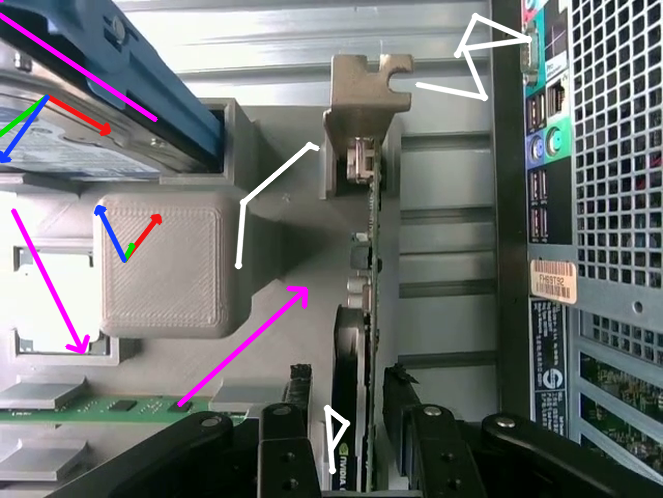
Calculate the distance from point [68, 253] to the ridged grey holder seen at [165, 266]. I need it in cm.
16.2
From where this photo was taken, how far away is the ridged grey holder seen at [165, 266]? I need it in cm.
7.7
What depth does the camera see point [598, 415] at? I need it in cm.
17.6
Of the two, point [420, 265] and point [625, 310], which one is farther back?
point [420, 265]
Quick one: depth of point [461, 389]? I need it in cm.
22.2
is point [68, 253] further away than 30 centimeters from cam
no
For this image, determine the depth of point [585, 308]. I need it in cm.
15.3
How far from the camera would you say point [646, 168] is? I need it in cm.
12.2
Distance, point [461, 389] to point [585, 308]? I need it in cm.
9.0
